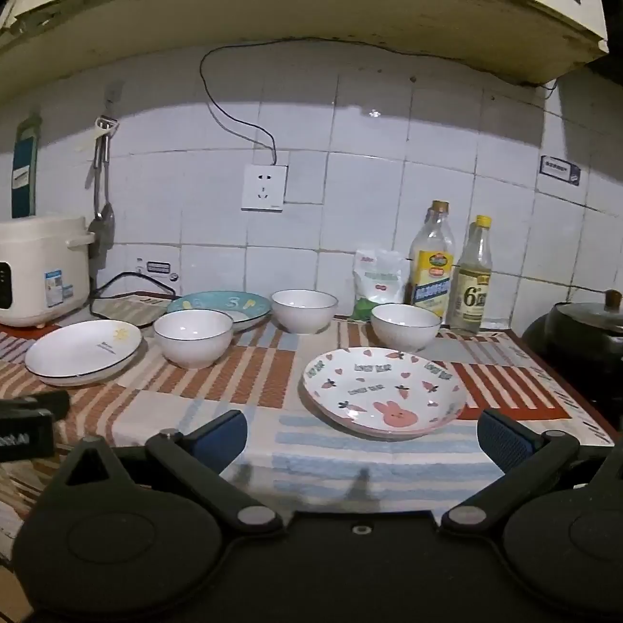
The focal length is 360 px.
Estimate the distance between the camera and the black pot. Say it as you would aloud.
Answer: fifty-three centimetres
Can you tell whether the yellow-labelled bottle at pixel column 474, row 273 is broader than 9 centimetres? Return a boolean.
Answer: false
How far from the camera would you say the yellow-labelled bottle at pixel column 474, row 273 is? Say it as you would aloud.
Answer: sixty-eight centimetres
